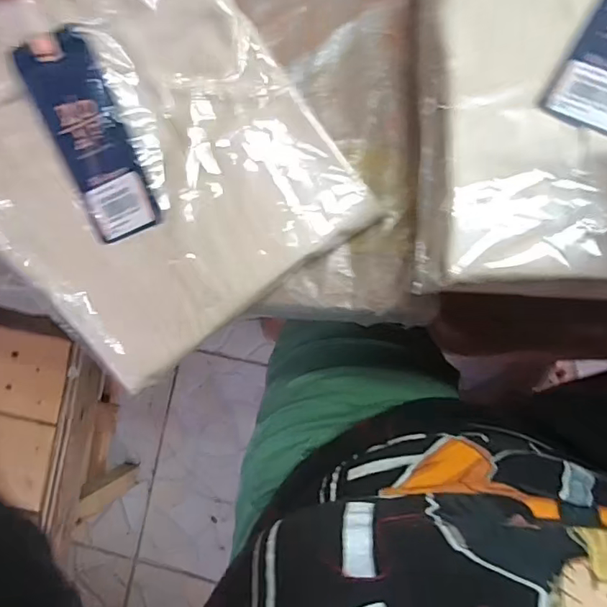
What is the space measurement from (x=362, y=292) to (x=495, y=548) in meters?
0.173

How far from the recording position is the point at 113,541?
0.945 m

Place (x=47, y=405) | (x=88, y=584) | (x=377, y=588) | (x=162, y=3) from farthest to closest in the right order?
(x=88, y=584) > (x=47, y=405) > (x=162, y=3) > (x=377, y=588)

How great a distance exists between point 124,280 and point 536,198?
237 millimetres

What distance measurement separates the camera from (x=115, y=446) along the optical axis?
0.959m

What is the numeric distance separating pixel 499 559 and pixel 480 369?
2.673 ft

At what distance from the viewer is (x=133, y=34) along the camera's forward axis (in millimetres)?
292

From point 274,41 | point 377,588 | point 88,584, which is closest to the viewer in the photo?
point 377,588

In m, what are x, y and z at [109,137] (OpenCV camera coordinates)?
(-0.119, -0.100, 0.301)

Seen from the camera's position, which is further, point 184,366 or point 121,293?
point 184,366

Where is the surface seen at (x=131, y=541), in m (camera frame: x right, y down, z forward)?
(-0.342, 0.464, 0.954)

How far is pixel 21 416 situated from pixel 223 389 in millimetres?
490

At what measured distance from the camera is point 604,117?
282 mm

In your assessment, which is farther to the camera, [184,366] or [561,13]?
[184,366]

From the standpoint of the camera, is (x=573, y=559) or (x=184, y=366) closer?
(x=573, y=559)

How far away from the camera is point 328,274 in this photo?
342mm

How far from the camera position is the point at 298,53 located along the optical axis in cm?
35.7

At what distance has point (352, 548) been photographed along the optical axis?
20.5 cm

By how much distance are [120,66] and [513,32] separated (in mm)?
218

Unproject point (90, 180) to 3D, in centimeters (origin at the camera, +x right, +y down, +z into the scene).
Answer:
(-13.3, -7.5, 30.6)

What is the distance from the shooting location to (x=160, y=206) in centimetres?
31.1

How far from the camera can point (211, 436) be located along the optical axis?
1002mm

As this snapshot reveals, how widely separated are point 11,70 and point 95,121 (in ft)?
0.171
